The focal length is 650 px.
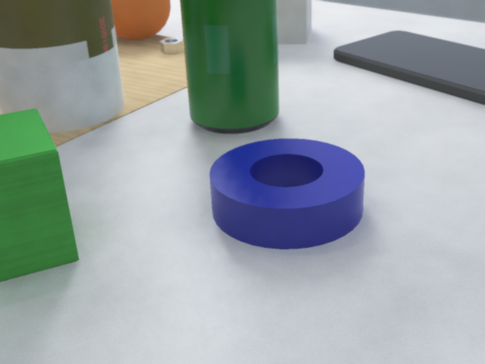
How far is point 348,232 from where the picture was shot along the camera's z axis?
27.1cm

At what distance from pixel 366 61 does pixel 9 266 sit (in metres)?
0.292

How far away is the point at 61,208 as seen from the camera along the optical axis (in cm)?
24.8

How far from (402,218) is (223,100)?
4.89 inches

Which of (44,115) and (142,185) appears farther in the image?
(44,115)

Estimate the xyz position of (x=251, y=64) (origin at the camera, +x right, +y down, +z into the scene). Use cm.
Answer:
(0.5, -6.3, 34.7)

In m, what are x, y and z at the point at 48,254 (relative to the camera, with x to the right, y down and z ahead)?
(-0.076, 0.028, 0.254)

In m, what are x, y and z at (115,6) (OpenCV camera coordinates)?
(-0.101, -0.140, 0.518)

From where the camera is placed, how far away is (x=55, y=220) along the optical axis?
24.9 centimetres

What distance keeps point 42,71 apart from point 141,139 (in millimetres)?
66

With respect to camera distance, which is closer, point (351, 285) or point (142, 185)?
point (351, 285)

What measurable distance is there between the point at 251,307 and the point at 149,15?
1.152 ft

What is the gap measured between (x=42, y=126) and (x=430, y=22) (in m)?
0.405

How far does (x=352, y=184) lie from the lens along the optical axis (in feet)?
0.881

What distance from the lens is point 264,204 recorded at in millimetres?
257

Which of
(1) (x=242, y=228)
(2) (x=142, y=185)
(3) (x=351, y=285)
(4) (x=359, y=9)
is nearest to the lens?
(3) (x=351, y=285)

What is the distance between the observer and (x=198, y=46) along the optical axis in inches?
13.63

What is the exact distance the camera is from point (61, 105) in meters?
0.372

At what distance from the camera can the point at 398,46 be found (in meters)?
0.475

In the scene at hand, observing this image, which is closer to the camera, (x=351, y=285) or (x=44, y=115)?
(x=351, y=285)

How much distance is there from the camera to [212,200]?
281mm

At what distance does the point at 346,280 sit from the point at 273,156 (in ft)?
0.253

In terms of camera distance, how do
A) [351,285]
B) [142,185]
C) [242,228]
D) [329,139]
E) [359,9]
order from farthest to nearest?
[359,9]
[329,139]
[142,185]
[242,228]
[351,285]
